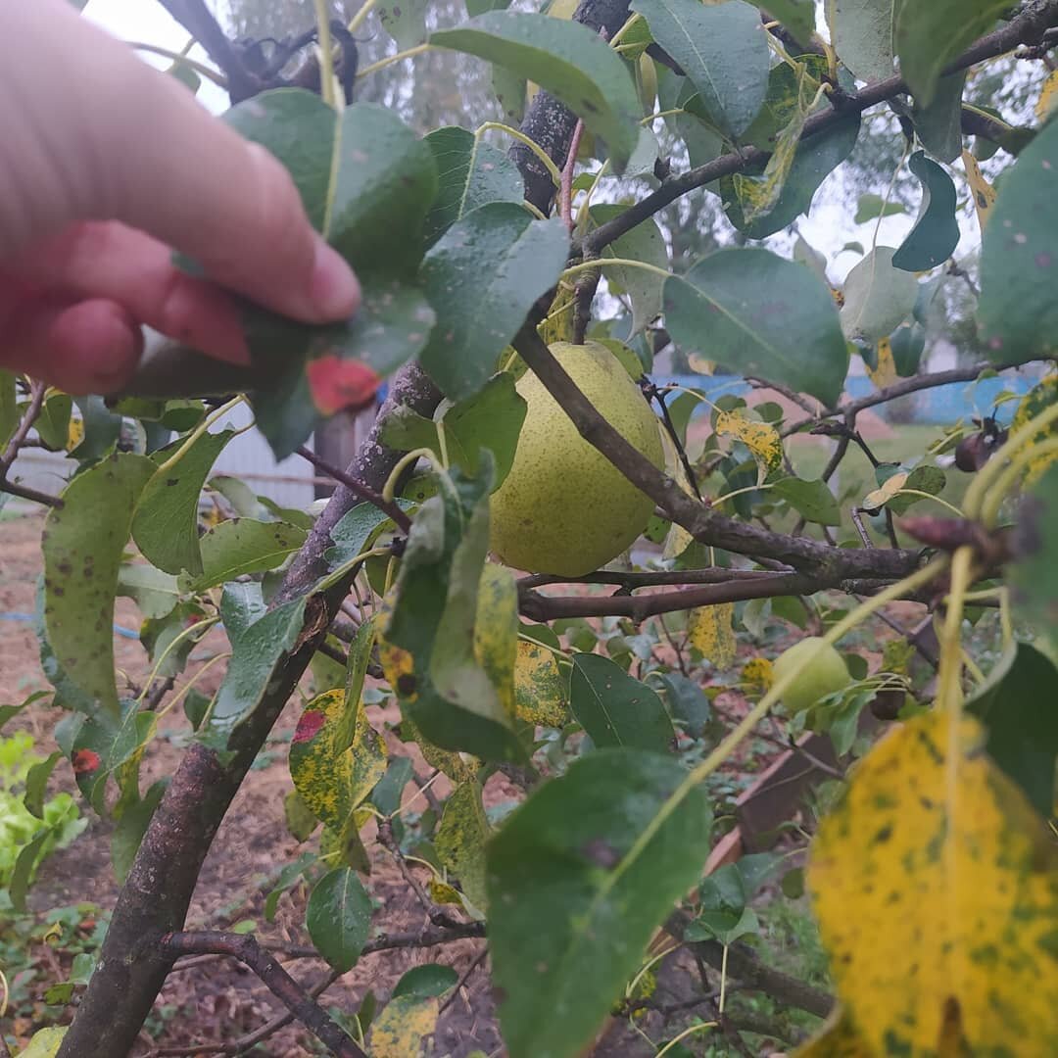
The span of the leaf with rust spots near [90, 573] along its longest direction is 8.0 centimeters.
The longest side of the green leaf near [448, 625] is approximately 7.1 centimeters.
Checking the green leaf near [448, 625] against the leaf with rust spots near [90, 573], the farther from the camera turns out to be the leaf with rust spots.
